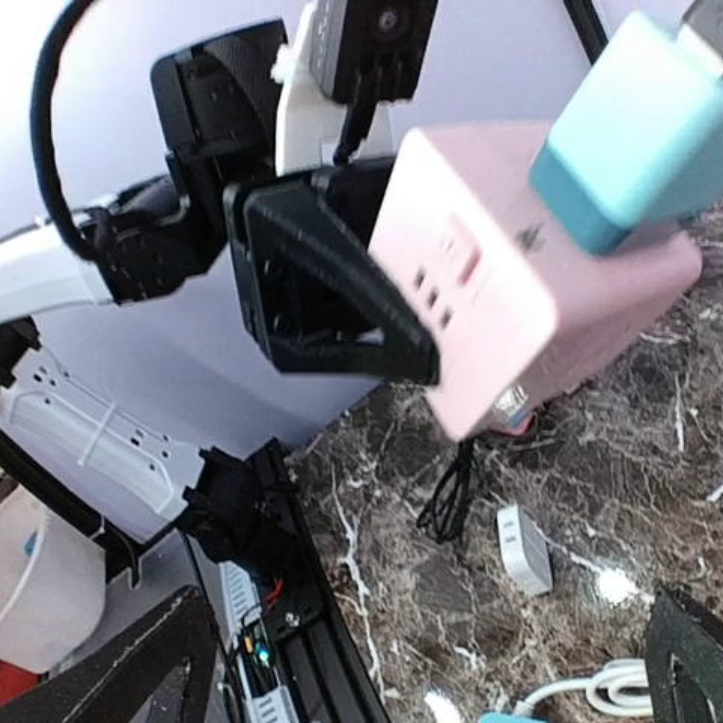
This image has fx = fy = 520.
Prompt: Image-space vertical direction needed to move the blue charger located at (674, 112) onto the pink charger located at (529, 315): up or down?
Response: Down

Prompt: Which direction, right or left, would a robot push the pink charger located at (529, 315) to get it to the blue charger located at (674, 112)?
Response: Right

Prompt: So if the arm pushes the gripper 9.6 mm forward, do the fingertips end up past the blue charger located at (674, 112) or not?
Response: No

